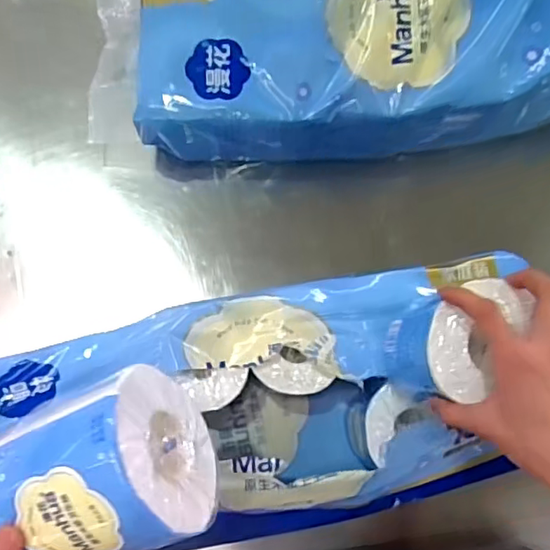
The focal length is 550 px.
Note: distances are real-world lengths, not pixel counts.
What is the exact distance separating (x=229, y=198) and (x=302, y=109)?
146mm

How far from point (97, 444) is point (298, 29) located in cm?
47.6

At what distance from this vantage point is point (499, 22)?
607mm

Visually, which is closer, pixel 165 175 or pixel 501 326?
pixel 501 326

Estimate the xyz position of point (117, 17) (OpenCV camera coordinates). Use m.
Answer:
(-0.185, -0.289, 0.684)

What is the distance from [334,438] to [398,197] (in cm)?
30.6

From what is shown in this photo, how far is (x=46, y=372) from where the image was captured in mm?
516

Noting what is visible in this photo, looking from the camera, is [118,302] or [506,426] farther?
[118,302]

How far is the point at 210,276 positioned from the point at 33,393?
0.801ft

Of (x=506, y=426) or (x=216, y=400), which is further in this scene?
(x=216, y=400)

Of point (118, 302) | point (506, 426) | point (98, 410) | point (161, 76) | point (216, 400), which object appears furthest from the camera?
point (118, 302)

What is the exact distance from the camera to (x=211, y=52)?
591mm

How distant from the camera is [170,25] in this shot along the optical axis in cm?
59.7

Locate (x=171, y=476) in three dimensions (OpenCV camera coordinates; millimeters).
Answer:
(-60, 116, 299)

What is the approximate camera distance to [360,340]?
1.785 ft

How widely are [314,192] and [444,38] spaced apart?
0.671 feet

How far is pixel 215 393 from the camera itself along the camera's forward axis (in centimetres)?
52.4

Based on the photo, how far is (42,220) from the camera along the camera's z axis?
25.71 inches

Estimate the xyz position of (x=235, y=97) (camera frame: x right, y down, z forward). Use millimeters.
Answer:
(-43, -171, 588)

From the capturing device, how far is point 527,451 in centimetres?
36.8

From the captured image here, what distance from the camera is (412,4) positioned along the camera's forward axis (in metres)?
0.607

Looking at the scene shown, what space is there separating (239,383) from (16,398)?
0.213 m

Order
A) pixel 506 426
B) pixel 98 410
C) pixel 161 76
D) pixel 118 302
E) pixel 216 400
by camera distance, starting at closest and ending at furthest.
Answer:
pixel 98 410 → pixel 506 426 → pixel 216 400 → pixel 161 76 → pixel 118 302
